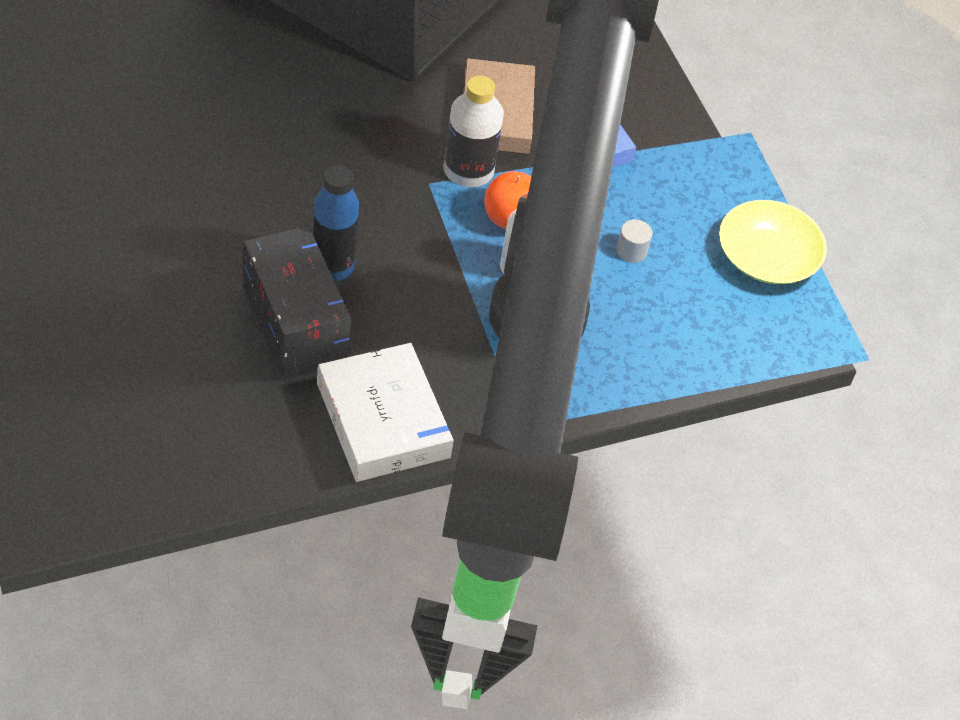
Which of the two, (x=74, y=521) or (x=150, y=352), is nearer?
(x=74, y=521)

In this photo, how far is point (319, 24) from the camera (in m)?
2.262

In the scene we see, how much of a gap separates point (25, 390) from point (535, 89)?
2.342 feet

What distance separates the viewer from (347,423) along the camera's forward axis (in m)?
1.891

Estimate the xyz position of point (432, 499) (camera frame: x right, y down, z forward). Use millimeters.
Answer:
(-69, 201, 2742)

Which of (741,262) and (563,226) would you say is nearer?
(563,226)

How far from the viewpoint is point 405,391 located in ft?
6.307

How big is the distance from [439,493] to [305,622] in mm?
287

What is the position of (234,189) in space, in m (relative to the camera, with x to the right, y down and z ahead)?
(-0.272, -0.189, 2.105)

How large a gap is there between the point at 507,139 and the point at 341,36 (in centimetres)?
25.1

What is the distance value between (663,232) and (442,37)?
1.225ft

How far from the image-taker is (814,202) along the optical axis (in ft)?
10.421

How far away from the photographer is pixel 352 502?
1895mm

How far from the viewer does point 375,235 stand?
2.086m

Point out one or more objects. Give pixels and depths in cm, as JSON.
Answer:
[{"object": "bowl", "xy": [772, 241], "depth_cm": 213.7}, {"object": "box", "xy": [295, 301], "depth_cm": 192.2}]

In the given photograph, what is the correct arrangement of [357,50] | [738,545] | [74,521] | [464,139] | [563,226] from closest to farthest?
[563,226] < [74,521] < [464,139] < [357,50] < [738,545]

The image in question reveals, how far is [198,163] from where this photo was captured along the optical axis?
2122 millimetres

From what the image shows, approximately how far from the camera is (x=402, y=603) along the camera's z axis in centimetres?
263.4
